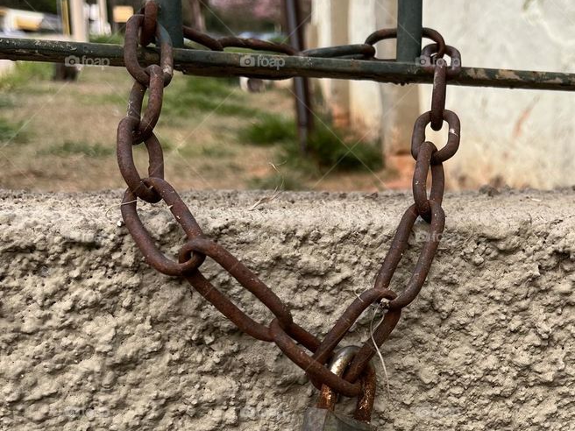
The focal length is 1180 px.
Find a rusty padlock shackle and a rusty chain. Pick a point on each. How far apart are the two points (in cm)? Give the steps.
Rusty padlock shackle: at (367, 385), depth ~ 65.8 cm
Rusty chain: at (228, 261), depth ~ 59.9 cm
Difference across the image ~ 9.3 cm
Depth difference = 65.8 - 59.9 = 5.9 cm
Straight-line distance = sqrt(difference across the image**2 + depth difference**2) = sqrt(9.3**2 + 5.9**2) = 11.0 cm
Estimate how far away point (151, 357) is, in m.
0.646
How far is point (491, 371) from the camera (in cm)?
70.7
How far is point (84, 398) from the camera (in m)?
0.637
